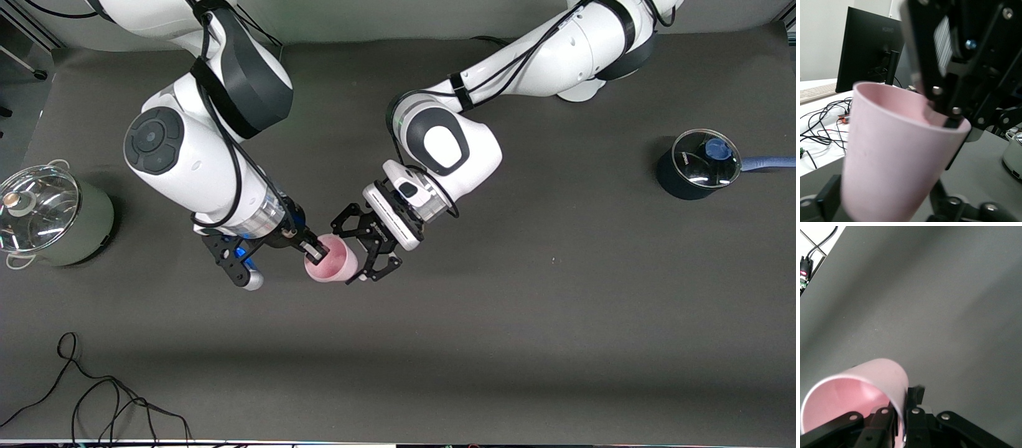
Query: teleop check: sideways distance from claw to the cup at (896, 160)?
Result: Right 1 centimeter.
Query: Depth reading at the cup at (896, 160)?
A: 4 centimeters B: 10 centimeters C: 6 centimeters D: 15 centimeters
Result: B: 10 centimeters
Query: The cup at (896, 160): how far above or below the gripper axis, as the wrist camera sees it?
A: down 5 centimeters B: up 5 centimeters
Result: B: up 5 centimeters
